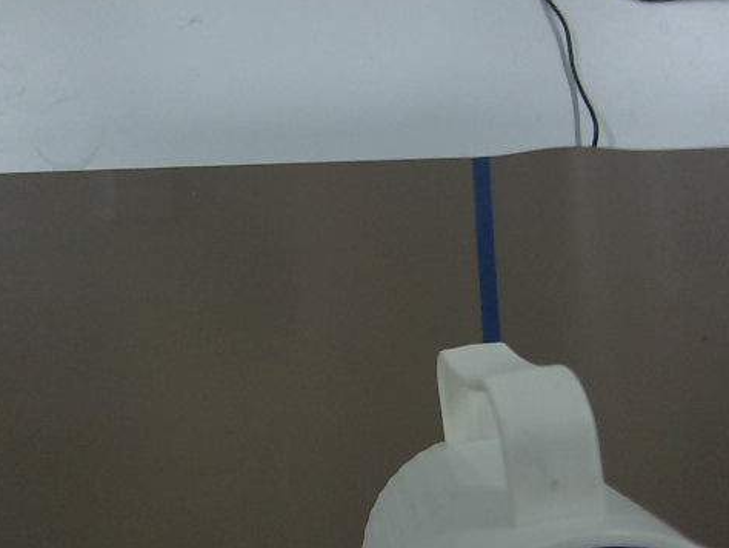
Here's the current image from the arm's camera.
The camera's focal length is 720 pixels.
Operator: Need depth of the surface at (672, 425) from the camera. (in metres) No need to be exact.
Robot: 0.41m.
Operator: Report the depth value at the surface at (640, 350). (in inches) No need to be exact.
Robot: 16in.
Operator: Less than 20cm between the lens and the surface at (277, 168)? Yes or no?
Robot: No.
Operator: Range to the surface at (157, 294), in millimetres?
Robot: 437mm.
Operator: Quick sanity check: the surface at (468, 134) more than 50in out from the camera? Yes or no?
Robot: No.
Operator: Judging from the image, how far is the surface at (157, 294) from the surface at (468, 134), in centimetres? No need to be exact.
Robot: 27cm.
